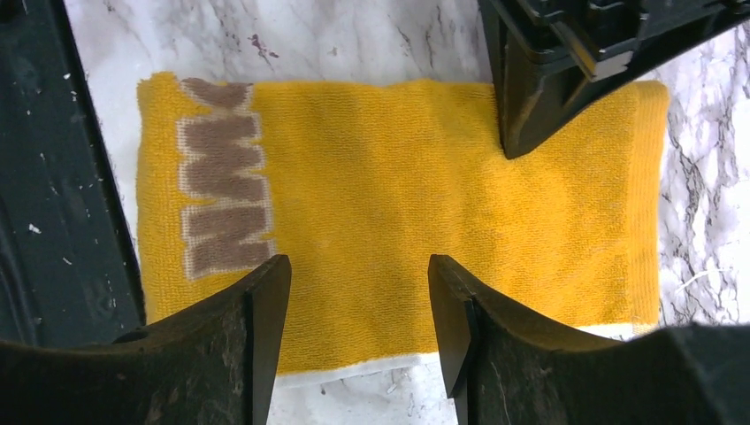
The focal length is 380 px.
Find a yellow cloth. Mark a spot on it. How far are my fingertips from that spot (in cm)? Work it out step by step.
Where the fingertips would meet: pixel (360, 262), depth ≈ 14.9 cm
Yellow cloth: pixel (355, 177), depth ≈ 17.6 cm
Ahead = object depth - fingertip depth = 17.6 - 14.9 = 2.7 cm
Right of the fingertips ≈ -0.4 cm
Down from the fingertips ≈ -3.6 cm
Distance = √(ahead² + right² + down²) = √(2.7² + (-0.4)² + (-3.6)²) = 4.5 cm
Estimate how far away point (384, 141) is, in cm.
17.5
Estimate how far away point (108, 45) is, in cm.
16.4
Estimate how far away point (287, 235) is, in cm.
17.0
